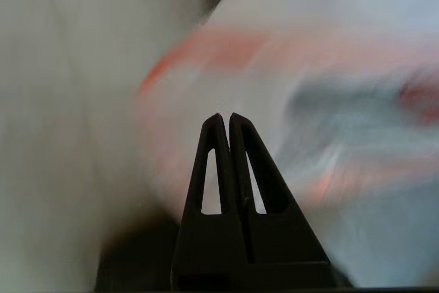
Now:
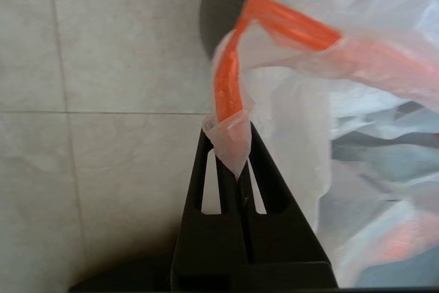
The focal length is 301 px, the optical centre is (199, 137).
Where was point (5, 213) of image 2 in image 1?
[37, 191]
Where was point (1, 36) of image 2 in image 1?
[11, 26]
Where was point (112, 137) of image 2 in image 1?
[123, 111]
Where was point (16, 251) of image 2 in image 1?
[52, 225]
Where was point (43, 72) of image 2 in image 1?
[52, 55]
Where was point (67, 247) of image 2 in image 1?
[96, 219]
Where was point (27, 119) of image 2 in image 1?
[44, 101]
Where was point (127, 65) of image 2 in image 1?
[127, 40]
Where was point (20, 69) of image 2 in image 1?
[32, 55]
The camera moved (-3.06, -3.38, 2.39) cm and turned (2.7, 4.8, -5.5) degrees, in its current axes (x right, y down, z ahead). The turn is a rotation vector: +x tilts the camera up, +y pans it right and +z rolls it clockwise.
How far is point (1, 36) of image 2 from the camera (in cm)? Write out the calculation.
Match in image 1: (11, 26)
Lens distortion: small
Without the rotation = (11, 26) rotated by (-2.7, -4.8, 5.5) degrees = (-11, 17)
Parallax in y = 17 - 36 = -19 px
Pixels from centre = 17 - 137 = -120 px
Depth = (focal length × move down - pixels from centre × move ahead) / parallax = (301 × (-3.38) - (-120) × 2.39) / (-19) = (-1017.38 - (-286.8)) / (-19) = -730.58 / (-19) = 38.5 cm
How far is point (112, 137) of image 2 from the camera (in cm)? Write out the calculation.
Match in image 1: (123, 111)
Lens distortion: small
Without the rotation = (123, 111) rotated by (-2.7, -4.8, 5.5) degrees = (98, 116)
Parallax in y = 116 - 137 = -21 px
Pixels from centre = 116 - 137 = -21 px
Depth = (focal length × move down - pixels from centre × move ahead) / parallax = (301 × (-3.38) - (-21) × 2.39) / (-21) = (-1017.38 - (-50.19)) / (-21) = -967.19 / (-21) = 46.1 cm
